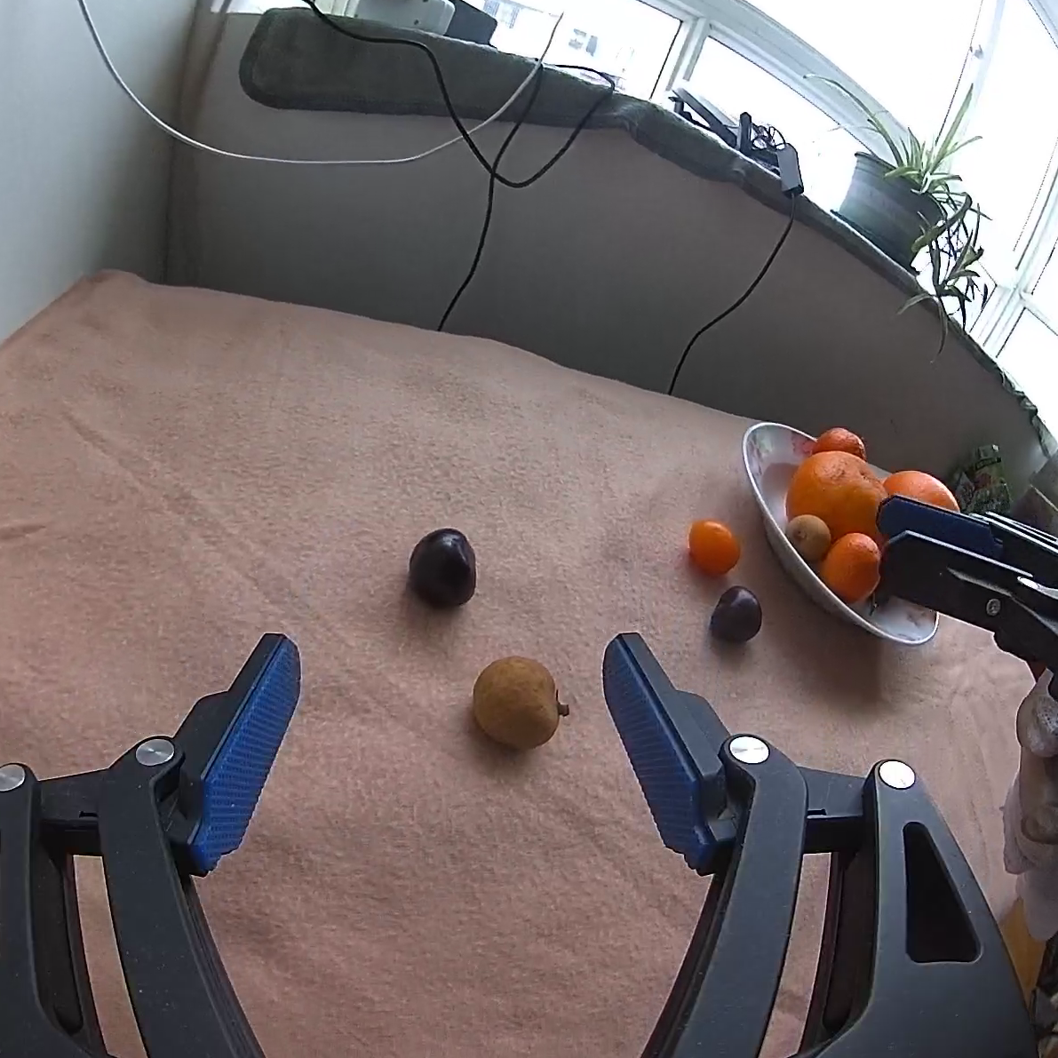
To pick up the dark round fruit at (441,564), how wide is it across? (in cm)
2.3 centimetres.
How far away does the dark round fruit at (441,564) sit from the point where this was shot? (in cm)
18.6 centimetres.
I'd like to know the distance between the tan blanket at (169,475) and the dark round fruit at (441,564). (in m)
0.113 metres.
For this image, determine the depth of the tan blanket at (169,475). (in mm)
196 millimetres.
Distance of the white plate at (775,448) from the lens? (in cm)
31.7 centimetres.
